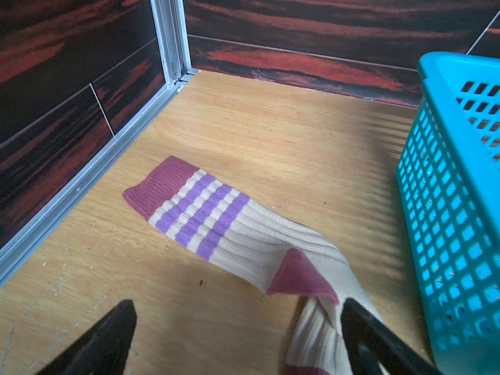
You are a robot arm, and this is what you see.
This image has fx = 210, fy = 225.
Work out how far the gripper fingertips are from the sock seen at column 264, row 247. Answer in a sentence.
Measured from the fingertips, the sock seen at column 264, row 247 is 90 mm away.
What is the Euclidean distance from the gripper fingertips to the teal basket seen at column 462, row 166? Answer in a sentence.
Measured at the fingertips, my distance to the teal basket seen at column 462, row 166 is 144 mm.
